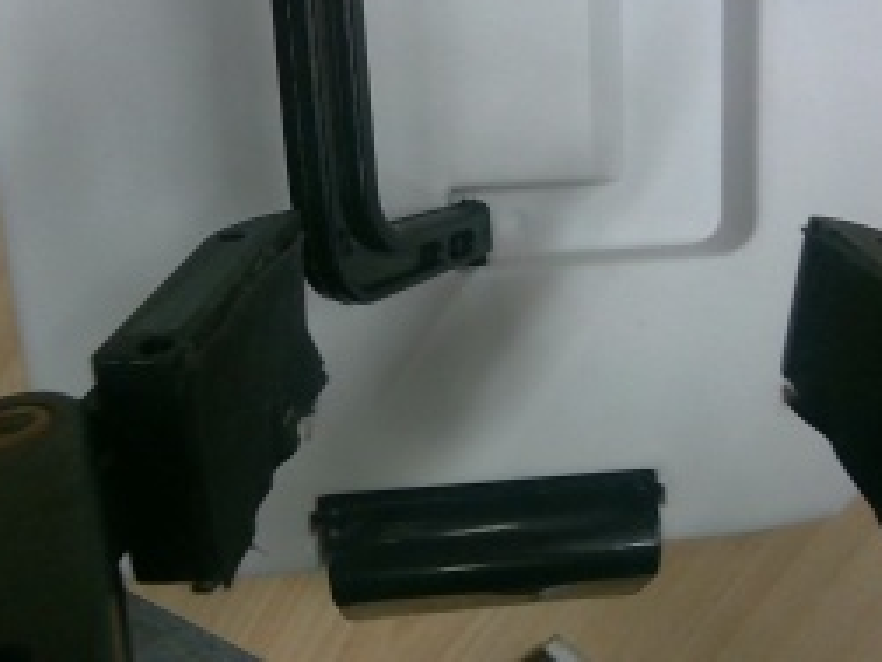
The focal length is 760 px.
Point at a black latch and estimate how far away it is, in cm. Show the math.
Position in the image: (491, 541)
Edge pixels: (319, 558), (661, 531)
Apparent size = √((661 − 319)² + (558 − 531)²) = 343 px
True size ≈ 6.8 cm
Depth = focal length × true size / apparent size = 760 × 6.8 / 343 = 15.1 cm
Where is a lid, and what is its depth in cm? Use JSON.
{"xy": [526, 33], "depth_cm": 14.3}
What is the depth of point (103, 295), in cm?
14.7
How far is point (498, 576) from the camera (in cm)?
15.1
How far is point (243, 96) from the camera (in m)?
0.142
